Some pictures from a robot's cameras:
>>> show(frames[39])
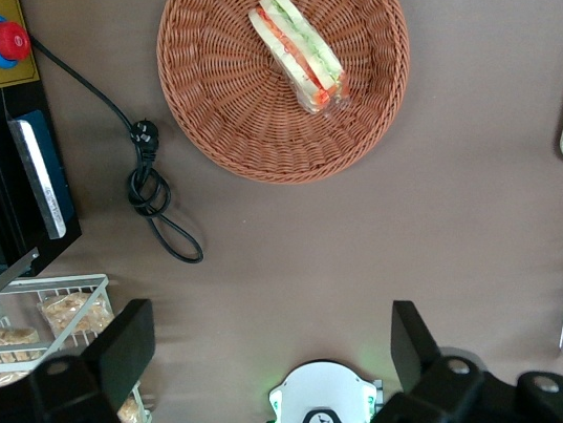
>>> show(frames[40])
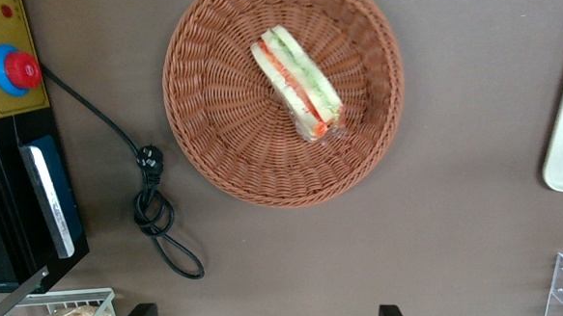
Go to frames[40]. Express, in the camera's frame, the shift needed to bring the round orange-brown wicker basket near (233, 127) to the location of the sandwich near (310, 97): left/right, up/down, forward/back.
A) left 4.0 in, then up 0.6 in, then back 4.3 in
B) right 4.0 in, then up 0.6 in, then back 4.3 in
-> B
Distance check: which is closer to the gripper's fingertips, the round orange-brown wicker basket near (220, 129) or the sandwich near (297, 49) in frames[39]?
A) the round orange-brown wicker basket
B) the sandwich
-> B
